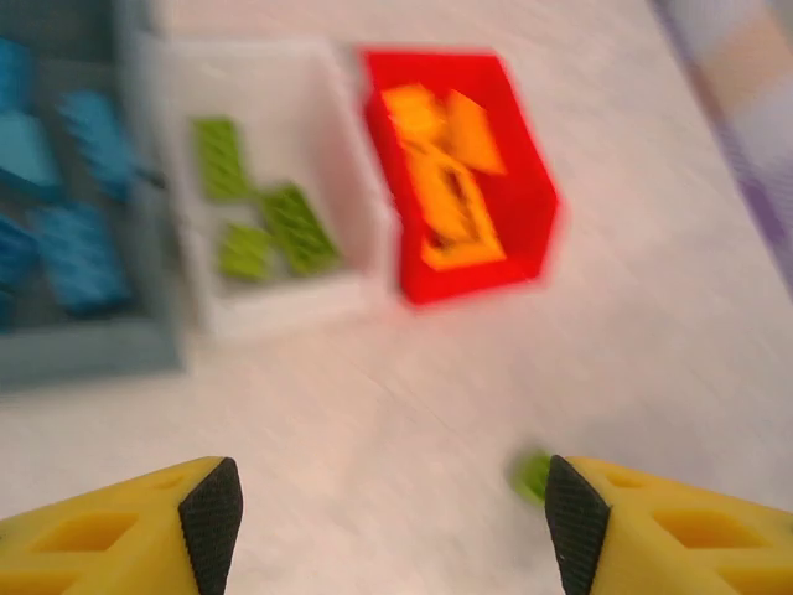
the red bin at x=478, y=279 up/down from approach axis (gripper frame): down: 69 mm
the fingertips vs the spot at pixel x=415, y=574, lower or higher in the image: higher
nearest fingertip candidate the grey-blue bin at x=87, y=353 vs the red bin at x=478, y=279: the grey-blue bin
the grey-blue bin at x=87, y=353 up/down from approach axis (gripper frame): down: 59 mm
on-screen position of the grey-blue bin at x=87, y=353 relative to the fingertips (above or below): above
